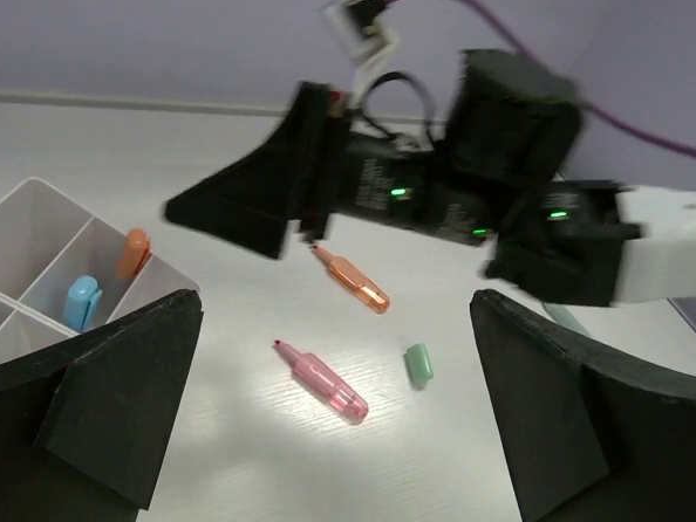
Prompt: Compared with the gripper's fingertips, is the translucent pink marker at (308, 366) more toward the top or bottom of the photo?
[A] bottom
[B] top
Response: [A] bottom

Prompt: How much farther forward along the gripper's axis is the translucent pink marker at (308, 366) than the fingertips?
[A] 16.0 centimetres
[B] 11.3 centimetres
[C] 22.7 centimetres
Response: [B] 11.3 centimetres

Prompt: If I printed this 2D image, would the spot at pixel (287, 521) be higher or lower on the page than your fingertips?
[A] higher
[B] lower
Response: [B] lower

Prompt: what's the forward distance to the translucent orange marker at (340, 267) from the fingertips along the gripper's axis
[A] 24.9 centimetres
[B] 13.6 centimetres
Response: [A] 24.9 centimetres

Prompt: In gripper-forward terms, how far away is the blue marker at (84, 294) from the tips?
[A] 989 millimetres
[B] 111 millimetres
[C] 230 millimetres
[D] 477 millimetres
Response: [B] 111 millimetres

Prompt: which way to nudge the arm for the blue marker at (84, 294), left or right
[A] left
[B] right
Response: [A] left

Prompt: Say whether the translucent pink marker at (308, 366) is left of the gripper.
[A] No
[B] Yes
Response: [B] Yes

